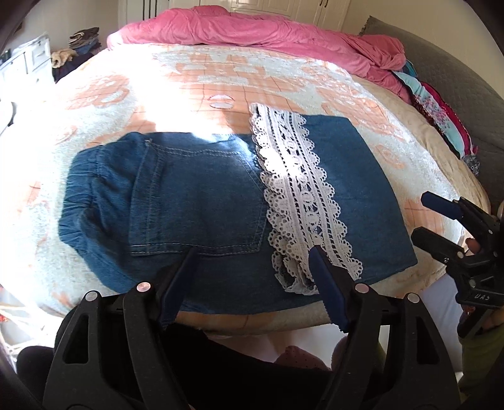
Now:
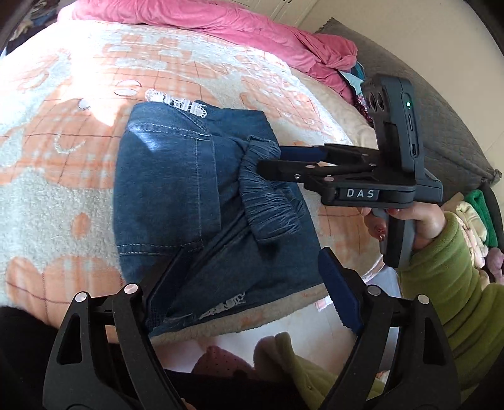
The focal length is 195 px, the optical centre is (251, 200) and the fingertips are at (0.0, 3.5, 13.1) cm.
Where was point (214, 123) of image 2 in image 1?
[314, 127]
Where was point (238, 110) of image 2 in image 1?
[329, 116]
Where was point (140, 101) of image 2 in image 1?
[240, 113]
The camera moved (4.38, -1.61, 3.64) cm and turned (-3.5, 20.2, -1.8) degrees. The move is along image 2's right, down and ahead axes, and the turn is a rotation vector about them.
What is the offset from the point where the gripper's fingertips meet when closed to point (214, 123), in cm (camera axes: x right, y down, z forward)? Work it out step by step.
Match in image 1: (314, 127)
Lens distortion: too large to triangulate
Depth ≈ 19.0 cm
Right of the camera ≈ -3.9 cm
Down from the camera ≈ -8.1 cm
From the fingertips = (right, down, depth) - fingertips = (-3.9, -8.1, 19.0) - (0.0, 3.5, 13.1) = (-3.9, -11.6, 5.9) cm
Is that point where the fingertips would close? no
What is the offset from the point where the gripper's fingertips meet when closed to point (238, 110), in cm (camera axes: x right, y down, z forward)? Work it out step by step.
Match in image 1: (329, 116)
Lens distortion: too large to triangulate
Depth ≈ 22.5 cm
Right of the camera ≈ -1.7 cm
Down from the camera ≈ -11.3 cm
From the fingertips = (right, down, depth) - fingertips = (-1.7, -11.3, 22.5) - (0.0, 3.5, 13.1) = (-1.7, -14.8, 9.4) cm
Is that point where the fingertips would close? no
